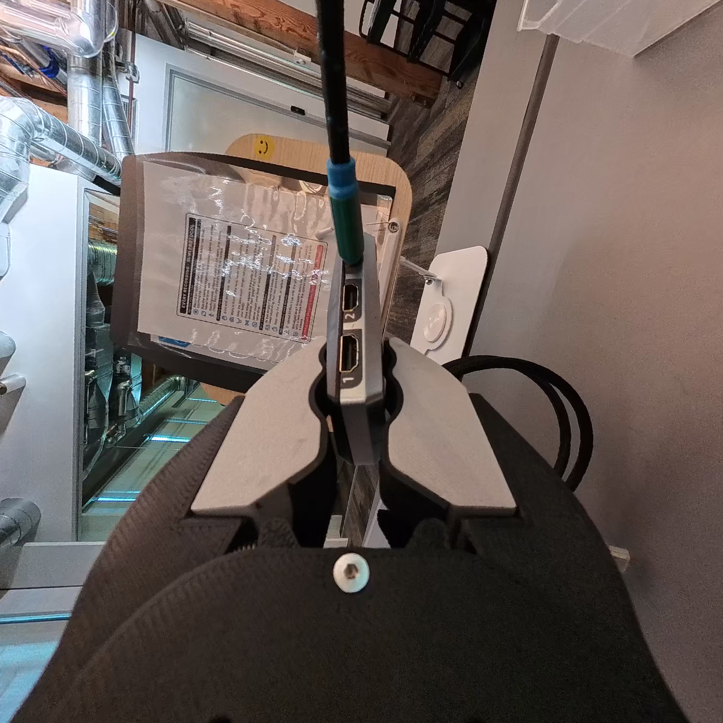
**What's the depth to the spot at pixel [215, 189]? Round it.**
Maybe 36 cm.

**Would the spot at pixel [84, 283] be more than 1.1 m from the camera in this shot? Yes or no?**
yes

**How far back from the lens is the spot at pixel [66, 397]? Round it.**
It's 236 cm away.

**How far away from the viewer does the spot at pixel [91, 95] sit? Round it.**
Roughly 244 cm from the viewpoint.

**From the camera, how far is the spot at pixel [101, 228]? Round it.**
The spot at pixel [101, 228] sits about 315 cm away.

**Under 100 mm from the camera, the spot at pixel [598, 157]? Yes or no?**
no

